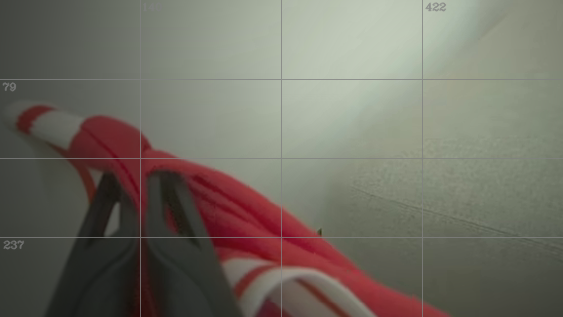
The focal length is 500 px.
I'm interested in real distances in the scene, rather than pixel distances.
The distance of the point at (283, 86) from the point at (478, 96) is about 31.3 cm.
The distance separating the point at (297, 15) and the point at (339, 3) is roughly 11.4 cm.
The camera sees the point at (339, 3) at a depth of 98.4 cm.
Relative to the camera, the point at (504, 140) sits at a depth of 65.2 cm.
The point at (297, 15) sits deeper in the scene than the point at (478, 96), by 16.5 cm.
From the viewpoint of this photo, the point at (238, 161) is 89.1 cm away.
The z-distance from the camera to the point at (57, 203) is 66.9 cm.
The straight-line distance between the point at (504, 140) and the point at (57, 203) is 56.3 cm.
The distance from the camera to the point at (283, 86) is 92.8 cm.
